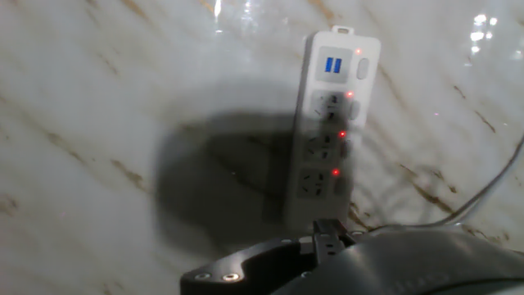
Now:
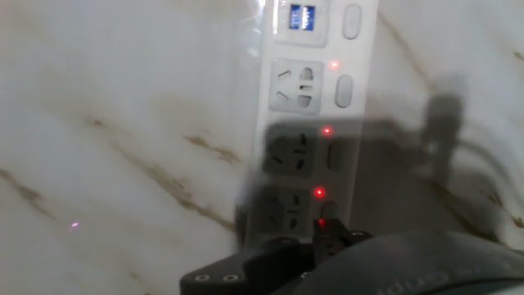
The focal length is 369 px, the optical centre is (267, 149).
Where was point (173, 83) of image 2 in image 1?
[240, 99]
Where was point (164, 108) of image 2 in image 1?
[233, 115]
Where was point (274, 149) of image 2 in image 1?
[309, 144]
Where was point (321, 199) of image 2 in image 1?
[336, 176]
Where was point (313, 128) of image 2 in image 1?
[334, 132]
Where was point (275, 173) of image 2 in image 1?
[309, 160]
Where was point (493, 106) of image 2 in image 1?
[440, 120]
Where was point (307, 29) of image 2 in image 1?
[335, 71]
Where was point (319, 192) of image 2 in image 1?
[336, 172]
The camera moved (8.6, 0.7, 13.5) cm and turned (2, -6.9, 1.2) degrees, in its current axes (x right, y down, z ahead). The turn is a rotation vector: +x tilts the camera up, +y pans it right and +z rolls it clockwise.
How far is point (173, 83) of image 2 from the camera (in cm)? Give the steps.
In image 1: (240, 99)
Lens distortion: small
With the camera's turn undone = (240, 99) rotated by (-2, 6.9, -1.2) degrees = (284, 112)
Parallax in x = 284 - 173 = 111 px
Pixels from centre = 284 - 267 = 17 px
Depth = (focal length × move right - pixels from centre × move ahead) / parallax = (369 × 8.6 - 17 × 13.5) / 111 = (3173.4 - 229.5) / 111 = 2943.9 / 111 = 26.5 cm
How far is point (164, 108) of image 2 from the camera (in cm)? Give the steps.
In image 1: (233, 115)
Lens distortion: small
With the camera's turn undone = (233, 115) rotated by (-2, 6.9, -1.2) degrees = (277, 128)
Parallax in x = 277 - 164 = 113 px
Pixels from centre = 277 - 267 = 10 px
Depth = (focal length × move right - pixels from centre × move ahead) / parallax = (369 × 8.6 - 10 × 13.5) / 113 = (3173.4 - 135) / 113 = 3038.4 / 113 = 26.9 cm
